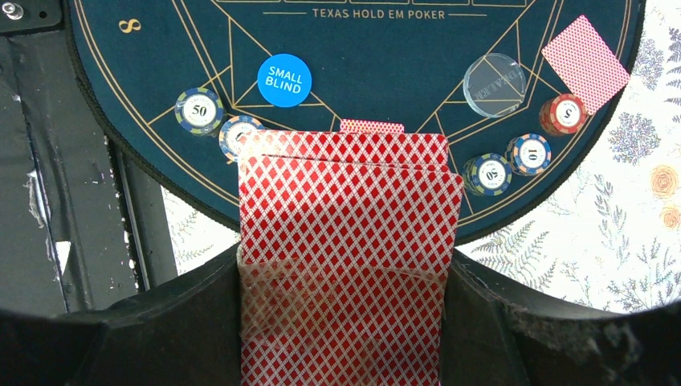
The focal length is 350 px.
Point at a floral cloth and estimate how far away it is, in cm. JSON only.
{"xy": [589, 249], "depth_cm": 37.0}
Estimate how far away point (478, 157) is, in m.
0.336
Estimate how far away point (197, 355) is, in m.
0.078
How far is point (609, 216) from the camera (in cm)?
37.3
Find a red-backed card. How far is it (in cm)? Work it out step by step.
Pixel: (577, 54)
Opposite edges: (561, 33), (611, 96)
Apparent size = √((611 − 561)² + (96 − 33)²) = 80 px
Physical size ≈ 8.7 cm
Depth = focal length × physical size / apparent size = 350 × 8.7 / 80 = 38.1 cm
